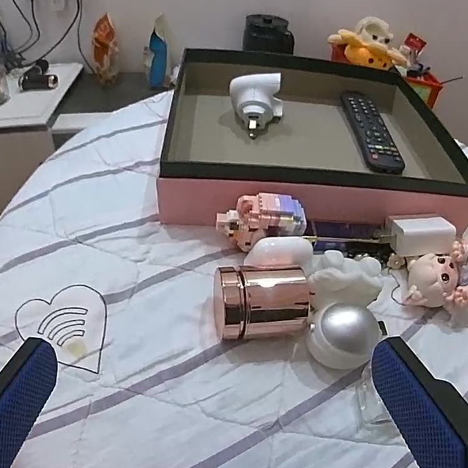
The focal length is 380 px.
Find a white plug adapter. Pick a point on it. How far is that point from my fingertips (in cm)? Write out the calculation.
Where the fingertips would meet: pixel (210, 330), depth ≈ 13.1 cm
White plug adapter: pixel (256, 98), depth ≈ 37.4 cm
Forward = object depth − fingertip depth = 37.4 − 13.1 = 24.3 cm
Right of the fingertips ≈ 4.7 cm
Down from the fingertips ≈ -17.0 cm
Straight-line distance = √(forward² + right² + down²) = √(24.3² + 4.7² + (-17.0)²) = 30.0 cm
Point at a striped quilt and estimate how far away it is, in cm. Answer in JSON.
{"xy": [189, 442], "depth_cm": 18.9}
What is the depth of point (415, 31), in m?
1.07
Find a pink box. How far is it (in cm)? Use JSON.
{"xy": [313, 198], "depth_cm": 28.3}
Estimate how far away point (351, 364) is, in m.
0.21
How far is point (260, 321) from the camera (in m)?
0.22
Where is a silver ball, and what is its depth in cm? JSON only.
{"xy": [344, 333], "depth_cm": 21.0}
